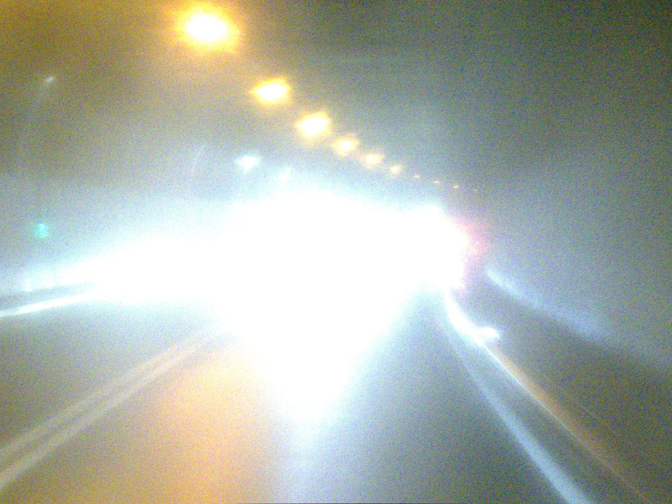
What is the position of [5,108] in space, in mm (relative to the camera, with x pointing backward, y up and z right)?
(-27565, 2722, -6326)

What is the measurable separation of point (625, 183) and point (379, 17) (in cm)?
777

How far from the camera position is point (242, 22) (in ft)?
77.9

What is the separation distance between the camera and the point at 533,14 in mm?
21230

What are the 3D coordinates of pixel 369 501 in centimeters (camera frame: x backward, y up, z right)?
(-840, -145, 20)

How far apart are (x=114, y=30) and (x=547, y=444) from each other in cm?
1664

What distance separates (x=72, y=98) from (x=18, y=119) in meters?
3.31

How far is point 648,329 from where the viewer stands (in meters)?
14.7

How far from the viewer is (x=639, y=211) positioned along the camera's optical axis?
16.1m

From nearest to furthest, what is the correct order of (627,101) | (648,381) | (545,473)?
(545,473), (648,381), (627,101)

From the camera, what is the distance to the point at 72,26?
24.6 meters

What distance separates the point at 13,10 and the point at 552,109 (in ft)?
28.8

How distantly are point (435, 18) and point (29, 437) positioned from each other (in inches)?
601

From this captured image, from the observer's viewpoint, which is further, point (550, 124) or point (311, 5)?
point (550, 124)

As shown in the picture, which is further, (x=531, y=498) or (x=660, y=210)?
(x=660, y=210)

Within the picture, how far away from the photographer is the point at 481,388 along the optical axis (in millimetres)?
13907

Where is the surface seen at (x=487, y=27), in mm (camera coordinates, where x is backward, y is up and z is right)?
(-24699, 3822, 2612)

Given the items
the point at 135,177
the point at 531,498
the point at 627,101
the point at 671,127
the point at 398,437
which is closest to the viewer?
the point at 531,498

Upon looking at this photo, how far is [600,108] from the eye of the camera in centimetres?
1840

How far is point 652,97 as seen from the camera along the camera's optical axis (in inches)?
583

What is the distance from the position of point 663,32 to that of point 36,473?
307 inches

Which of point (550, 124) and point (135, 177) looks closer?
point (550, 124)

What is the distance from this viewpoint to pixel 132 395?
43.1ft
